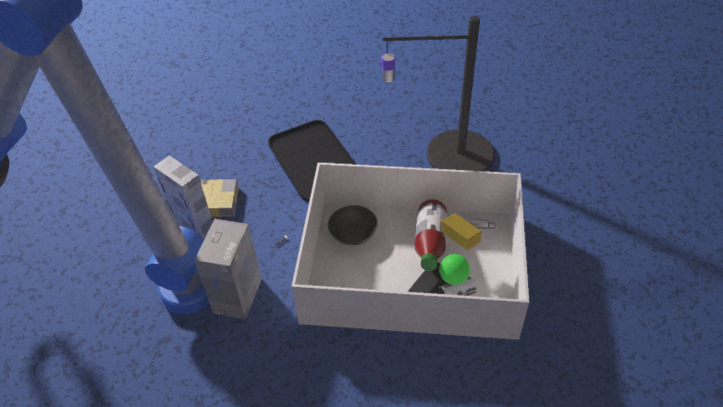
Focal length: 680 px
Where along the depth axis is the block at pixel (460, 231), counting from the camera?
1.24m

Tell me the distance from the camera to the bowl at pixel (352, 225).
1.40m

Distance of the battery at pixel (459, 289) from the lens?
1.25m

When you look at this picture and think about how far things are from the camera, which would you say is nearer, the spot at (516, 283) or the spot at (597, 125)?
the spot at (516, 283)

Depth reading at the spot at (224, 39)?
1.86m

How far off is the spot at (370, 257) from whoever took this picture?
1.34m

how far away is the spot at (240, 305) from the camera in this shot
1.23m

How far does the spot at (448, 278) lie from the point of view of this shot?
1.22m

